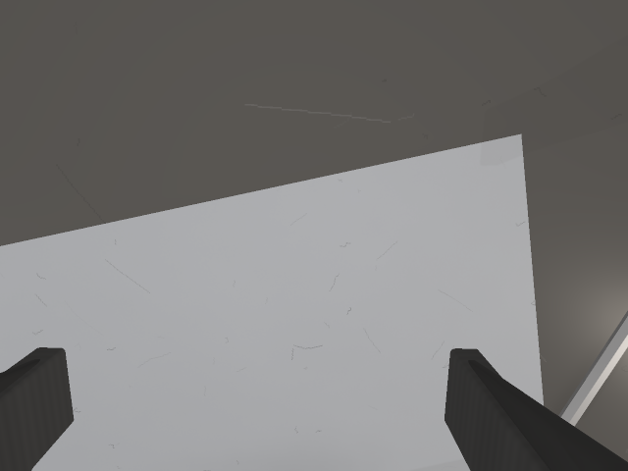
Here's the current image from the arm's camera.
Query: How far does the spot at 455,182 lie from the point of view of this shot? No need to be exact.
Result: 166 mm
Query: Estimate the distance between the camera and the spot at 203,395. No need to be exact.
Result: 177 mm
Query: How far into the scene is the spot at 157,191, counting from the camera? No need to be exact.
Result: 156 mm
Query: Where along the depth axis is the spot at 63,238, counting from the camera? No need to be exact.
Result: 157 mm
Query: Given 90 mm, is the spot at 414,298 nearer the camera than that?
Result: nope
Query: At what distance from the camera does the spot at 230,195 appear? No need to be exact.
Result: 159 mm
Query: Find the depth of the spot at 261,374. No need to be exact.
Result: 177 mm
